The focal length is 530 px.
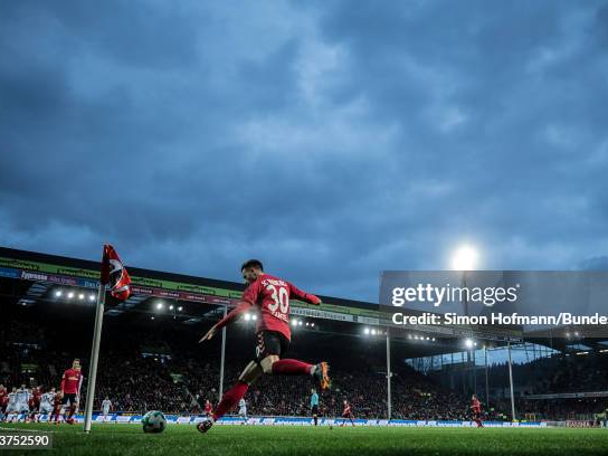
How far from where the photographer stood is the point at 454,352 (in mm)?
60736

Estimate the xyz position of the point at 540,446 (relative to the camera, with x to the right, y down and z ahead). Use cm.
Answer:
(301, 278, 673)

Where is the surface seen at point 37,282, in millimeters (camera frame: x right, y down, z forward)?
(-16035, 3276, 32601)

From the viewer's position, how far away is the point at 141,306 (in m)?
39.8

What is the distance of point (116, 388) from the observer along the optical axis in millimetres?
37050

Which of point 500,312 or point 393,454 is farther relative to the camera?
point 500,312

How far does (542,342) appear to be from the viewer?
59122mm

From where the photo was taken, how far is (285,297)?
292 inches

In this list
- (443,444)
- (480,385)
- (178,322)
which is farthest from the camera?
(480,385)

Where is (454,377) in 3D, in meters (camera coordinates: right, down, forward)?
(20.38, 20.26, 72.00)

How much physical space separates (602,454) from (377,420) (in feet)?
113

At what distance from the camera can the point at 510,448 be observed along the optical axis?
6279 mm

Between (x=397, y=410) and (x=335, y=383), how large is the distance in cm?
603

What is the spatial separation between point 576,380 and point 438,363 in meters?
15.1

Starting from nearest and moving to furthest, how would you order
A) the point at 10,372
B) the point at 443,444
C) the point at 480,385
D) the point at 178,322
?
1. the point at 443,444
2. the point at 10,372
3. the point at 178,322
4. the point at 480,385

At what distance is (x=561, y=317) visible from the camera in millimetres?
44557

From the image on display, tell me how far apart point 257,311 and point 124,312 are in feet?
121

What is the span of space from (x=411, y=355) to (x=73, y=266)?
4197cm

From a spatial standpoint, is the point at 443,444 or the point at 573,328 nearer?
the point at 443,444

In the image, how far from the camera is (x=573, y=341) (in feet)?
195

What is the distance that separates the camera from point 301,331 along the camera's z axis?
4667 cm

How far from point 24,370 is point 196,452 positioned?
3646cm

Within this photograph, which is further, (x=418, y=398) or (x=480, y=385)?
(x=480, y=385)
